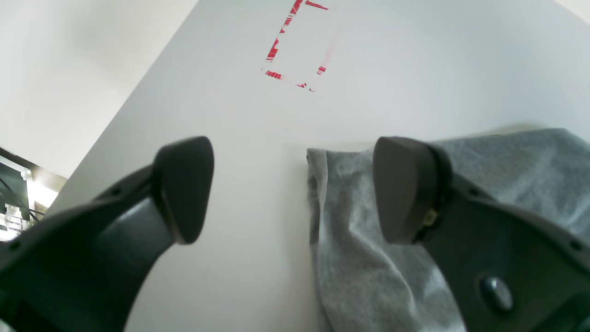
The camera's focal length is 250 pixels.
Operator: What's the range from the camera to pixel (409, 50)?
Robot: 36.3 centimeters.
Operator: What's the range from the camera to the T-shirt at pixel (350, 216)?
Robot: 26.7 centimeters.
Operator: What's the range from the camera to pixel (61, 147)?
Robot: 60.1 centimeters.
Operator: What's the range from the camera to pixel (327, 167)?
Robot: 29.2 centimeters.
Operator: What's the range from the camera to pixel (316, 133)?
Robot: 31.2 centimeters.
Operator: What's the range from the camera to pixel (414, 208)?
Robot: 7.5 centimeters.
